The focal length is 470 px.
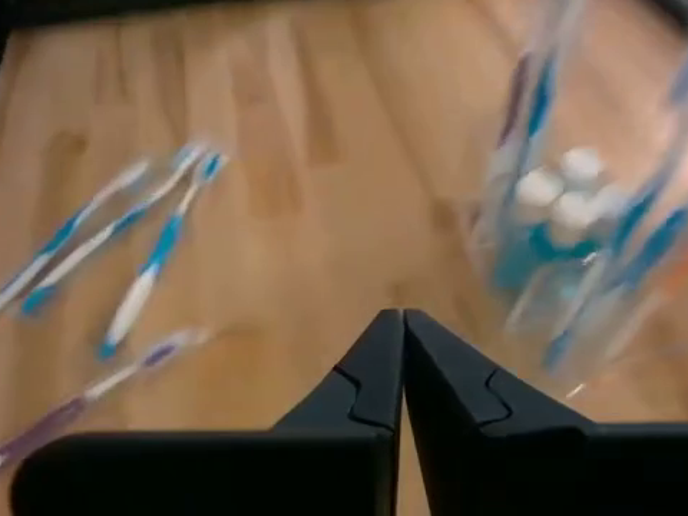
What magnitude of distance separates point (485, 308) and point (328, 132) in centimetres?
21.0

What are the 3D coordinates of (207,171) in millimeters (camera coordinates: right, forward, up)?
(-114, 395, 73)

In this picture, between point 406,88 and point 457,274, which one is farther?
point 406,88

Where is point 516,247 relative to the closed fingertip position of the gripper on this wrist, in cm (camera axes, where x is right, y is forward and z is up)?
(9.1, 17.5, 2.4)

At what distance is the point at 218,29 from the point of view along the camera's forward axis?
1.681ft

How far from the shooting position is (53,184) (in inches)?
15.49

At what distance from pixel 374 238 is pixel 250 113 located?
0.181 m

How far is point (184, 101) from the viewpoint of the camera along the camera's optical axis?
0.449 m

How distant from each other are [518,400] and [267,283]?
282 millimetres

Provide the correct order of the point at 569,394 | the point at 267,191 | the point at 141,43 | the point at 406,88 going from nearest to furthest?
the point at 569,394
the point at 267,191
the point at 406,88
the point at 141,43

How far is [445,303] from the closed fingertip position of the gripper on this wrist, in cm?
22.1

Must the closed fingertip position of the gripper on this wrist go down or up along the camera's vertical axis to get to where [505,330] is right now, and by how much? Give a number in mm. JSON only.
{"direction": "down", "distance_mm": 31}

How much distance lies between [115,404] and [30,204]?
0.195 meters

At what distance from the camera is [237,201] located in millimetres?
378

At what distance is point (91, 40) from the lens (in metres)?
0.508

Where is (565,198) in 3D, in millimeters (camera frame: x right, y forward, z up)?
(120, 245, 32)

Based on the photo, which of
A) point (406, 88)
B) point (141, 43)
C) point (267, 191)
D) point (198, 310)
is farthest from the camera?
point (141, 43)

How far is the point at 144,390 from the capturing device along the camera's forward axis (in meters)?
0.296

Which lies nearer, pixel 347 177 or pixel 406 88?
pixel 347 177

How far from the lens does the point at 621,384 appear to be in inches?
11.21

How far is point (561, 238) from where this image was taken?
0.251 m

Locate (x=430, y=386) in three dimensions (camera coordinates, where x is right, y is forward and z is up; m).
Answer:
(0.015, 0.082, -0.023)

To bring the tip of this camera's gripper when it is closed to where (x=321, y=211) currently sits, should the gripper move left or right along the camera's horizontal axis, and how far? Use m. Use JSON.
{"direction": "left", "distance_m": 0.033}

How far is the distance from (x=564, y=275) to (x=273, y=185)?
23.2 centimetres

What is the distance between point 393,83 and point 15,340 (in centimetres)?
37.5

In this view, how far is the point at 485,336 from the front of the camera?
12.11 inches

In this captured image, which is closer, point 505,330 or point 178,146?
point 505,330
